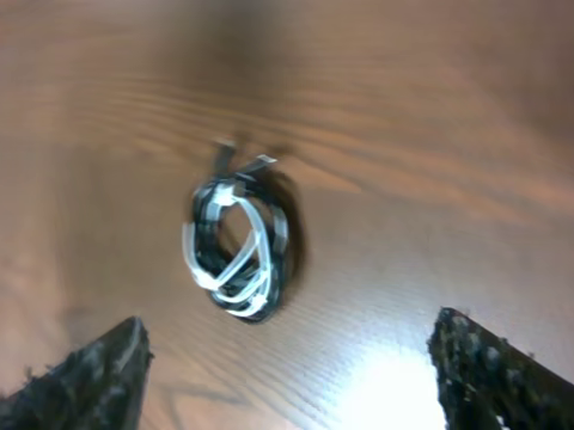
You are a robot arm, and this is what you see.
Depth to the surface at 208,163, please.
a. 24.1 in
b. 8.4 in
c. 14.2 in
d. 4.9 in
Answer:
c
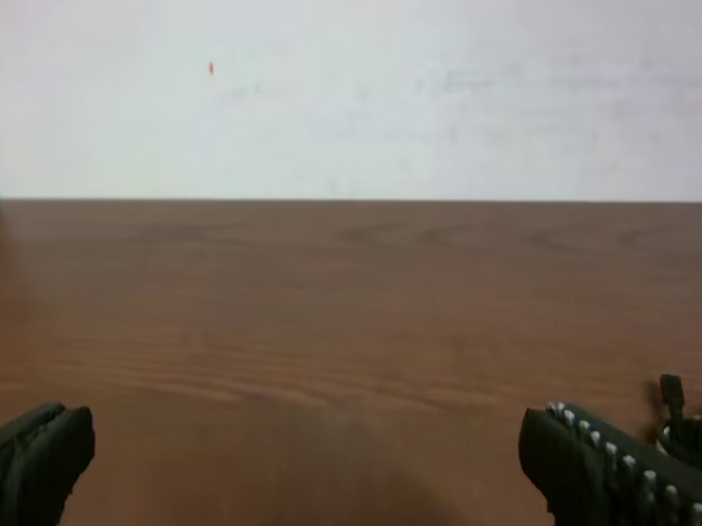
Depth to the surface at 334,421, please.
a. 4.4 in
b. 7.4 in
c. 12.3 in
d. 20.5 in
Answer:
c
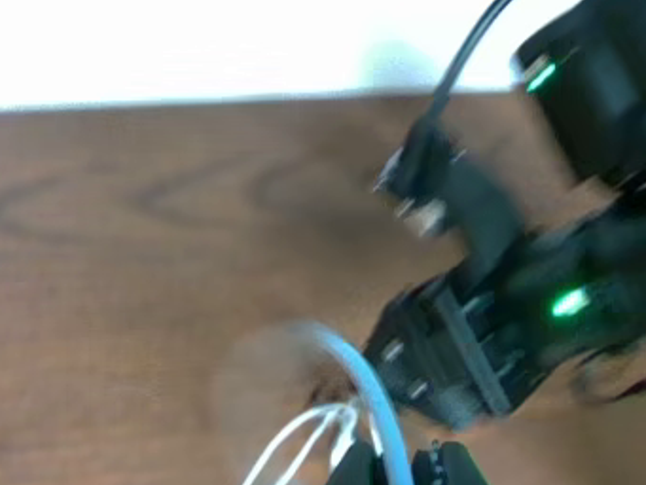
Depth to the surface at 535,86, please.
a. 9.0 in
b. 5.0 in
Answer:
a
